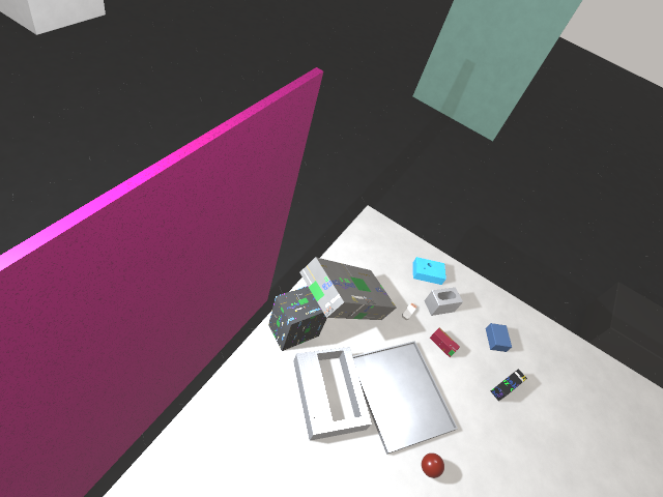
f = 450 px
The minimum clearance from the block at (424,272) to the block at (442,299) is 35 millimetres.
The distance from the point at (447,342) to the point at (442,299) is 122 millimetres.
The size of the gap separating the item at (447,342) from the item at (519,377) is 101 millimetres.
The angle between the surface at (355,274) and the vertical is 54°.
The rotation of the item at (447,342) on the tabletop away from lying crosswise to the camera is 46°.
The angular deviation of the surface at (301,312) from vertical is 90°.
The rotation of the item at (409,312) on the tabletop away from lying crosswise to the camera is 54°.
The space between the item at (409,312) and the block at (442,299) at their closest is 29 millimetres.
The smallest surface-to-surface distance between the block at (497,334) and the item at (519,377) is 52 millimetres.
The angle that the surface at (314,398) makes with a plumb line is 90°.
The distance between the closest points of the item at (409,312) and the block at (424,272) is 75 millimetres.
